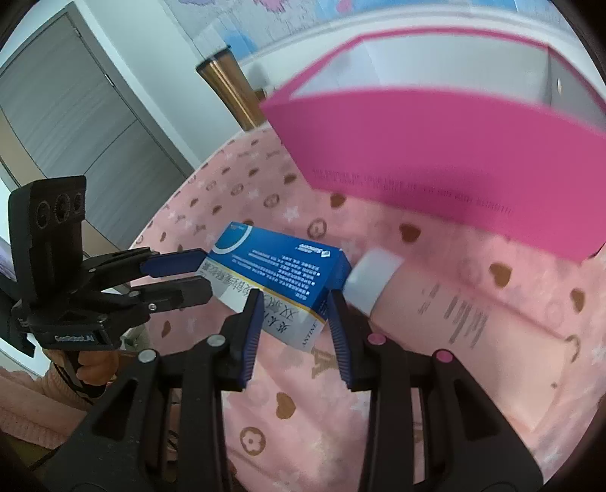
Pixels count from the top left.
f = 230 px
Estimate the distance between the camera and the surface at x=472, y=110. Answer in a sentence. Measured from the camera, the surface at x=472, y=110 is 75 mm away.
distance from the surface at x=285, y=66 to the surface at x=263, y=373? Answer in a sentence. The 3D distance between the surface at x=285, y=66 and the surface at x=263, y=373 comes to 550 mm.
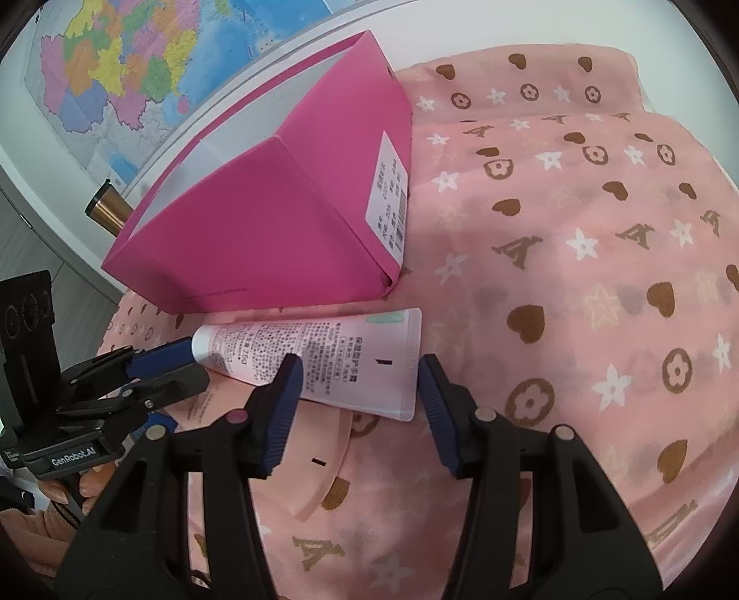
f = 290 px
Estimate the distance between the camera and the surface at x=442, y=123. Answer in a sentence. Measured from the camera, the surface at x=442, y=123 is 242 mm away.
distance from the surface at x=310, y=262 to the surface at x=298, y=292? Answer in a sentence. The 3D distance between the surface at x=310, y=262 and the surface at x=298, y=292 comes to 37 mm.
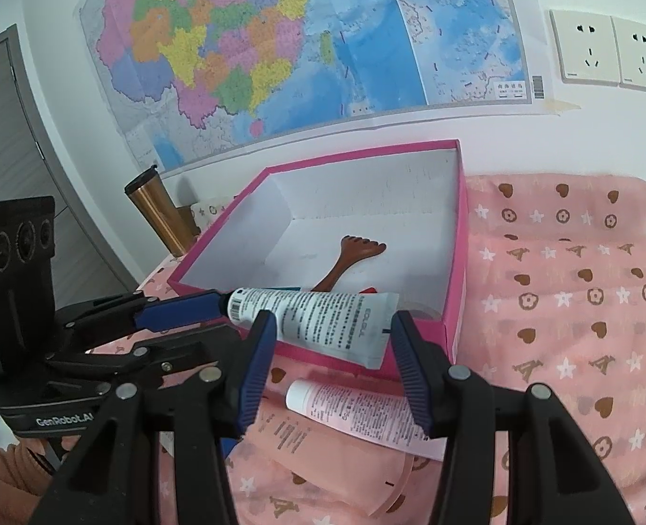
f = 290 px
Estimate the distance between the camera and the surface at x=565, y=168. Answer in a sentence. Measured from the camera, the surface at x=565, y=168 is 258 mm away.
distance from the surface at x=477, y=98 to the surface at x=463, y=187? Answer in a sentence. The 3D distance between the surface at x=477, y=98 and the surface at x=463, y=187 comes to 135 mm.
